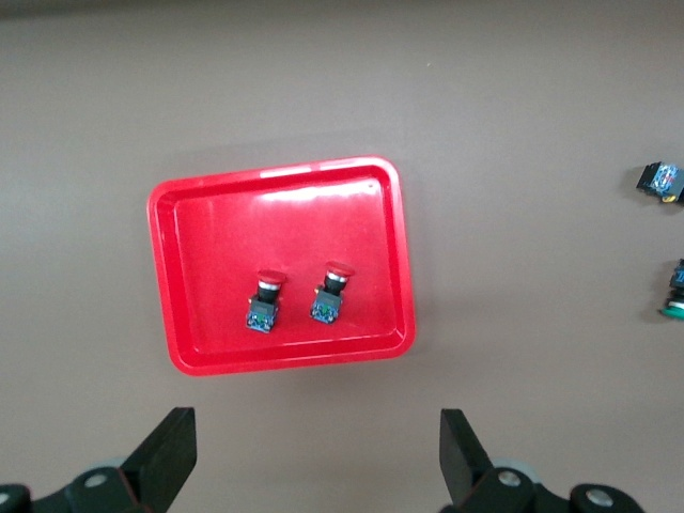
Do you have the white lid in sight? Nope
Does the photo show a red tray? Yep
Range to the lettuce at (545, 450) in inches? I can't spot any lettuce.
